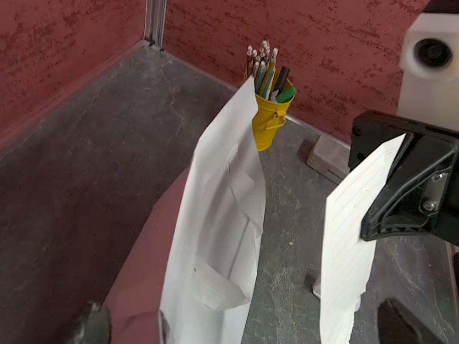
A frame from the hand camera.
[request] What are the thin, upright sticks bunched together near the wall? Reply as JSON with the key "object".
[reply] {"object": "pencils"}
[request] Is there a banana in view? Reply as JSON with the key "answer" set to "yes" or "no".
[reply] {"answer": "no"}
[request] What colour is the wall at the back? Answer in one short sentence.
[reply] The wall is a dark red.
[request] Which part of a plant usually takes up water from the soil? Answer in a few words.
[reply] The roots
[request] how much distance between gripper fingers and the spot at (346, 248)
Measure in cm. Digits only.
[reply] 9.3
